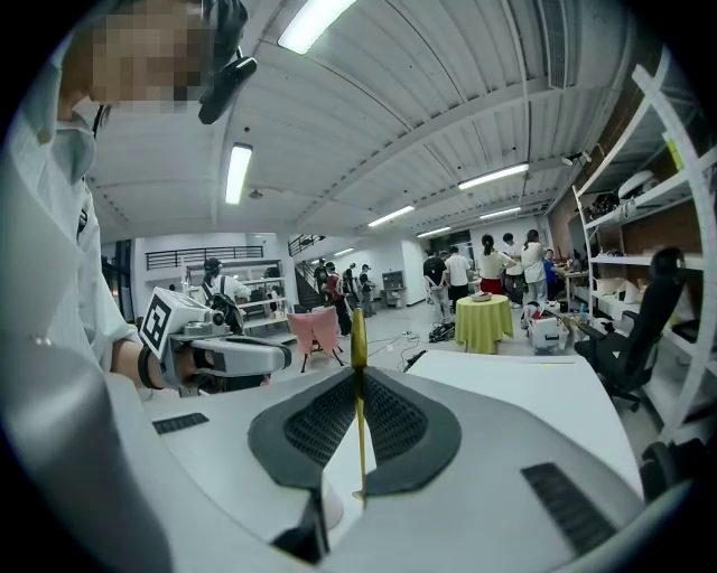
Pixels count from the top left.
Operator: How far from the camera would you say the spot at pixel (431, 373) is?
Robot: About 0.54 meters from the camera.
Operator: which one is more distant the yellow-green cloth or the spot at pixel (360, 242)
Robot: The spot at pixel (360, 242) is further.
Operator: is the spot at pixel (385, 234) further away than 3 meters from cam
Robot: yes
